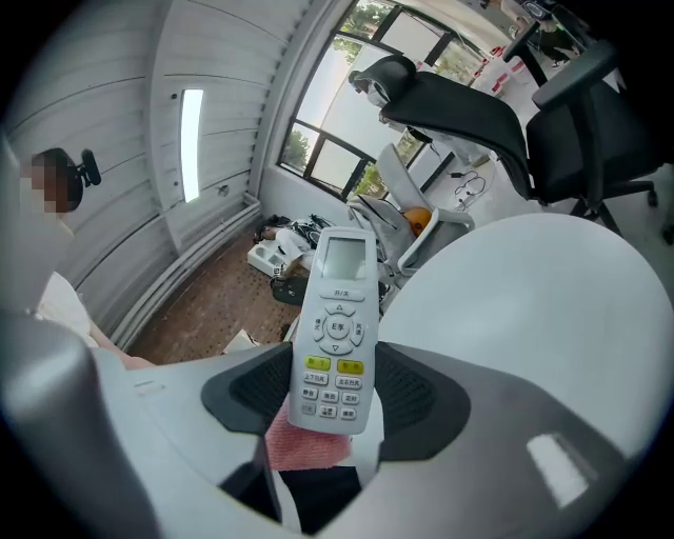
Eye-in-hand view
Camera distance of the remote at x=337, y=335?
roughly 94 mm
Now find how far the surface at x=243, y=155 is from the remote at x=337, y=335.
roughly 3376 mm
ok so the surface at x=221, y=198 and the surface at x=290, y=361, which one is further away from the camera in this shot
the surface at x=221, y=198
